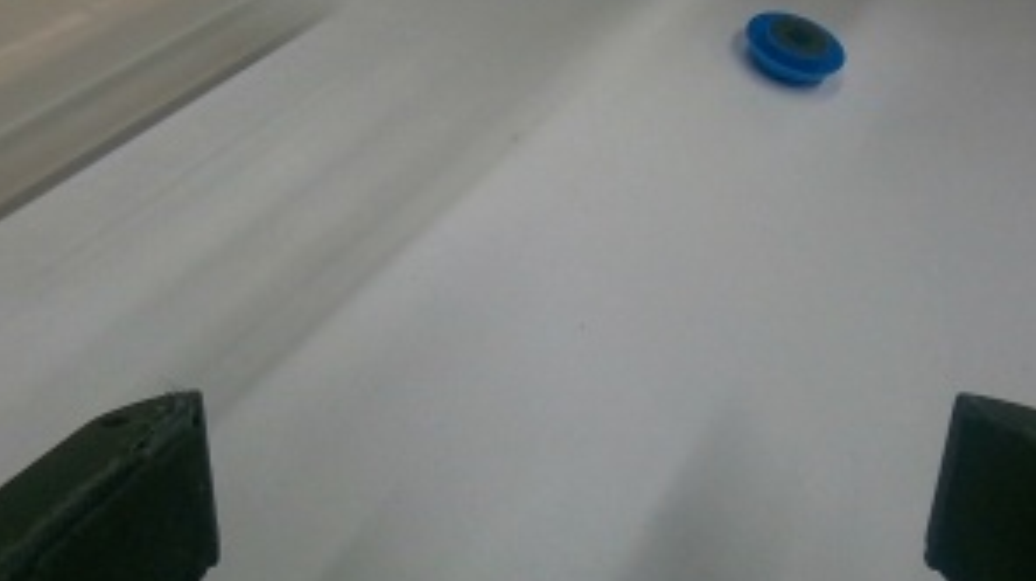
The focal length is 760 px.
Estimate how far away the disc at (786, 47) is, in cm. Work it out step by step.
Physical span ≈ 2.9 cm
Edge pixels: (743, 33), (843, 66)
Span in pixels = √((843 - 743)² + (66 - 33)²) = 105 px
Depth = focal length · physical span / span in pixels = 760 · 2.9 / 105 = 21.0 cm
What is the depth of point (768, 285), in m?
0.172
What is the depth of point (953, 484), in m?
0.079
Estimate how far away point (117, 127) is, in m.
0.169
